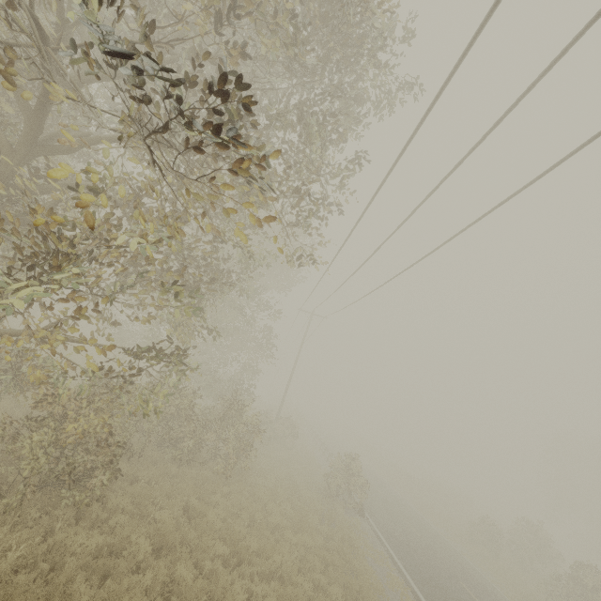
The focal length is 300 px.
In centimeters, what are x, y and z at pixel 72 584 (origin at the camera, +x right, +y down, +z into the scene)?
(-412, 514, 544)

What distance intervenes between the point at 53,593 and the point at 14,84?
7.78m

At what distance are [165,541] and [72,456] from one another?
3.25 meters

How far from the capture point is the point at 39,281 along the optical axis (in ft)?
13.4

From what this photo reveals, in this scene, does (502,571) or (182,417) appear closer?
(182,417)

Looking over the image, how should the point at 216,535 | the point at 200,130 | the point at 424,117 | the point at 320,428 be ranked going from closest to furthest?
the point at 200,130, the point at 424,117, the point at 216,535, the point at 320,428

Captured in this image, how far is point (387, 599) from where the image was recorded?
10.5 meters

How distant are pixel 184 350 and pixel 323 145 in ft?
17.9

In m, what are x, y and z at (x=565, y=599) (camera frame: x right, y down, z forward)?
(14.43, 16.27, 16.34)

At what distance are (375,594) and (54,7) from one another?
15.5 meters

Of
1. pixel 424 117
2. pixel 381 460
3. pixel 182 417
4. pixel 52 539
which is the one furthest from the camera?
pixel 381 460

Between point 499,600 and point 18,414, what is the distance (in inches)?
889

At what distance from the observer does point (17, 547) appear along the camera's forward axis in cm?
556

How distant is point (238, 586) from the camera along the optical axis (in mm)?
7688

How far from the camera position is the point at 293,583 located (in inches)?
340

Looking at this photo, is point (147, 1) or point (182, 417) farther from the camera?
point (182, 417)

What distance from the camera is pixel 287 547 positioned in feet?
33.8

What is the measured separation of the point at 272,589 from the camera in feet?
26.8

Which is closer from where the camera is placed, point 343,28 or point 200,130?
point 200,130

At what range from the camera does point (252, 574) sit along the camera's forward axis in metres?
8.58

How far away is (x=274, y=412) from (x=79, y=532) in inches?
1222

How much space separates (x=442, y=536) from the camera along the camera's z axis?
69.5 ft
